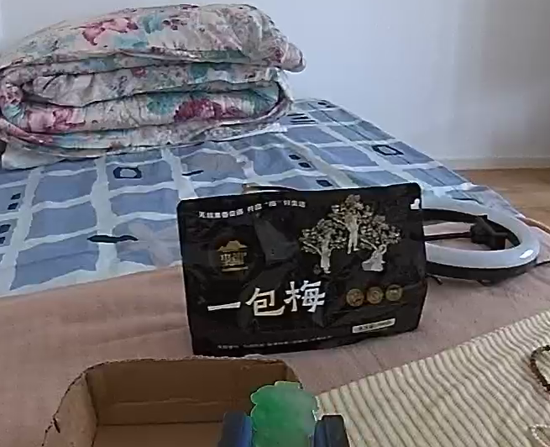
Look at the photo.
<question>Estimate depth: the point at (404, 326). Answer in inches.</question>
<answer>20.2 in</answer>
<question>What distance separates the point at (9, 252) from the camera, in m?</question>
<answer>0.717 m</answer>
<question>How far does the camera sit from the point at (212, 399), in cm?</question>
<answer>38.6 cm</answer>
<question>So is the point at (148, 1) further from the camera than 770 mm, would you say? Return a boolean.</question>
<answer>true</answer>
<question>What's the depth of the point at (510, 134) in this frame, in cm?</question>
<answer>208.7 cm</answer>
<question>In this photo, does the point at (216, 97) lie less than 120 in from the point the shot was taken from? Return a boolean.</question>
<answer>true</answer>
